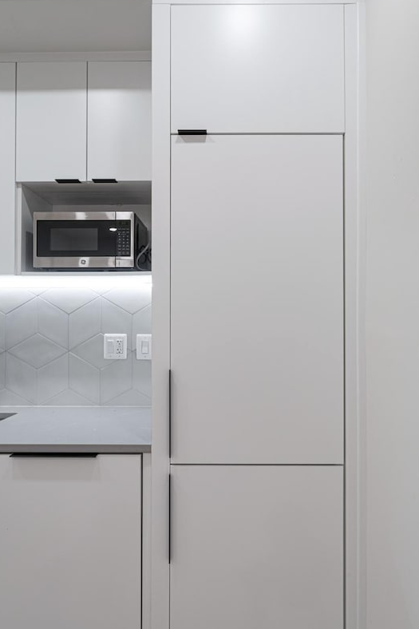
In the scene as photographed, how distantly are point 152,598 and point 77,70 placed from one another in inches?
79.0

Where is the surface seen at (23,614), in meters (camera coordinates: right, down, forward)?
(-0.63, 1.01, 1.59)

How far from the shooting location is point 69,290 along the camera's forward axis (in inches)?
88.6

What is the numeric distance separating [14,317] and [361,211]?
1643mm

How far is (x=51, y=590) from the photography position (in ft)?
5.20

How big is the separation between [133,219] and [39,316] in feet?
2.37

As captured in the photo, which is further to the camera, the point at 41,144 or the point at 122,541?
the point at 41,144

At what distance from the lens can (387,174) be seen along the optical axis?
4.37ft

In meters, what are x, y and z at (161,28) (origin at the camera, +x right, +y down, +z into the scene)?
(-0.16, -0.95, 1.55)

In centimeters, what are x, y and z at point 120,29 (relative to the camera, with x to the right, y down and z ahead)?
(-34, -109, 179)

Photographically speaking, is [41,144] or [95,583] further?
[41,144]

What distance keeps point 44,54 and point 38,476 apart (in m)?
1.65

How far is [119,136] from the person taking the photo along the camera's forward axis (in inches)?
75.5

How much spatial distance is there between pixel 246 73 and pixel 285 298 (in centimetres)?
76

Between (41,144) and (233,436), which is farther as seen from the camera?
(41,144)

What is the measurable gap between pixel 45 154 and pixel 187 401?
3.85ft

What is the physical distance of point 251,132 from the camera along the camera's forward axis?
155 centimetres

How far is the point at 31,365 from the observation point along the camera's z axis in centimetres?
224

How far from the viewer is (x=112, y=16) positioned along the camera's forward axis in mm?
1715

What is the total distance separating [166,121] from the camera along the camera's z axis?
1561 mm

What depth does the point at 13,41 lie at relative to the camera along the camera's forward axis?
1.86 metres
